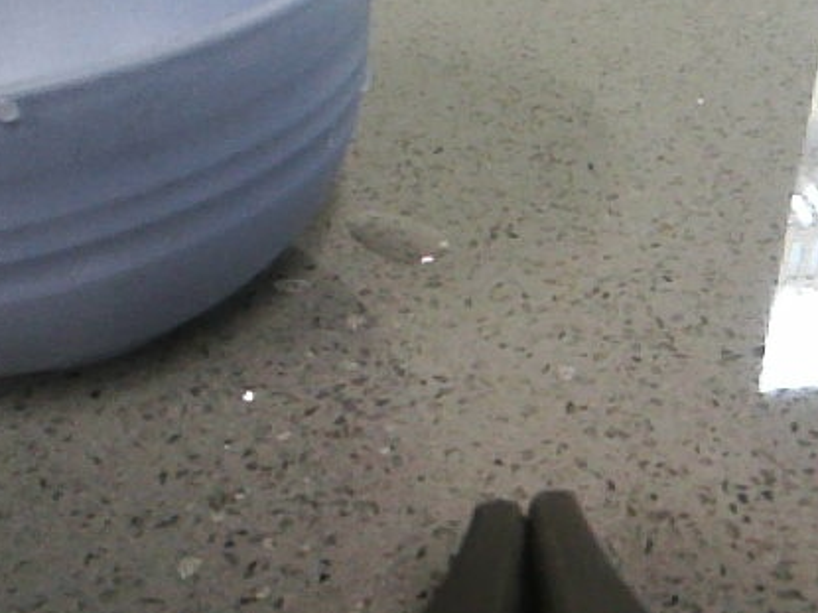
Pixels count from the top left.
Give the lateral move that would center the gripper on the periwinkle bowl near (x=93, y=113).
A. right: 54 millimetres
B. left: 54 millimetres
B
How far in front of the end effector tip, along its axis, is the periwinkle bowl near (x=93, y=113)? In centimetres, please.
2.2 centimetres
